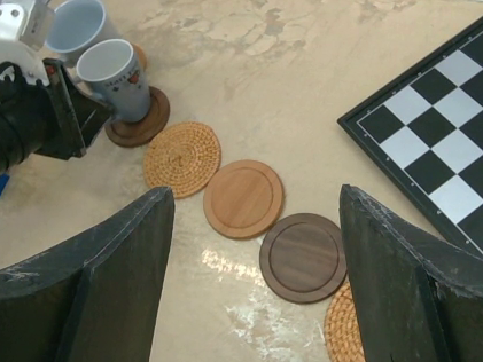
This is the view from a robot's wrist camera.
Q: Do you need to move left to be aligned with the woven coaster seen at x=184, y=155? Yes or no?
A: yes
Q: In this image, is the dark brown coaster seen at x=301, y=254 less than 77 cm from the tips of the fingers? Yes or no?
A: yes
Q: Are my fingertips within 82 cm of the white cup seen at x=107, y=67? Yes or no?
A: yes
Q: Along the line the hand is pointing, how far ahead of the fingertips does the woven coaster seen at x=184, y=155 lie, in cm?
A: 24.7 cm
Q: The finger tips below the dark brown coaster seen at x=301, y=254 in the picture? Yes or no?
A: no
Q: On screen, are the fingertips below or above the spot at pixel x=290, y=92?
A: below
